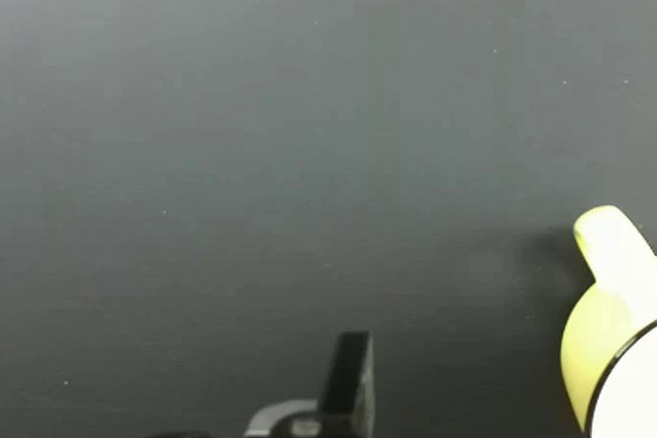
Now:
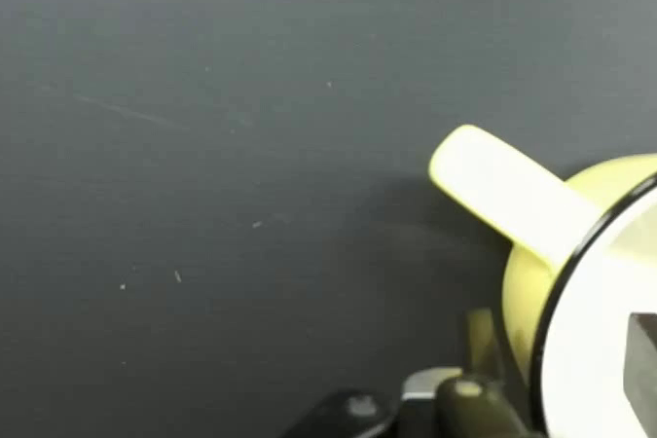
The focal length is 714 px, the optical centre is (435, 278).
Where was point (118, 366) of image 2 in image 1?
out of view
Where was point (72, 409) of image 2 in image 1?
out of view
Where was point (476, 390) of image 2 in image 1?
on the gripper
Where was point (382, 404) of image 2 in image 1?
on the gripper
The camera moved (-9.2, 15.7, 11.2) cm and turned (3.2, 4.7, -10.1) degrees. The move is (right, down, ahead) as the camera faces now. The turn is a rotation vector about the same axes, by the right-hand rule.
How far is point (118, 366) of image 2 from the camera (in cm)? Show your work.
Match in image 1: out of view, so can't triangulate
Depth ~ 23.0 cm
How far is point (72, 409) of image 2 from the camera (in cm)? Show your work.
Match in image 1: out of view, so can't triangulate
Depth ~ 23.2 cm
